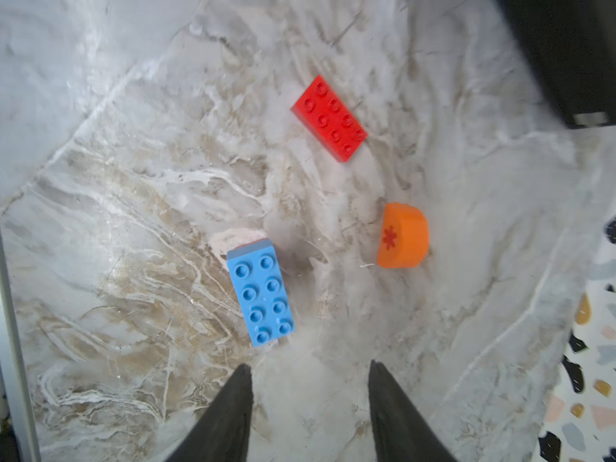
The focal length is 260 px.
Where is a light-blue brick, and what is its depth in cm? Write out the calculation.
Location: (252, 260)
Endpoints: (238, 299), (284, 285)
Apparent size = √((284 − 238)² + (299 − 285)²) = 48 px
True size ≈ 3.1 cm
Depth = focal length × true size / apparent size = 260 × 3.1 / 48 = 16.8 cm
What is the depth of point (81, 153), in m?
0.194
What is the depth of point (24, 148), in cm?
18.5
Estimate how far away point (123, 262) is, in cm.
21.9
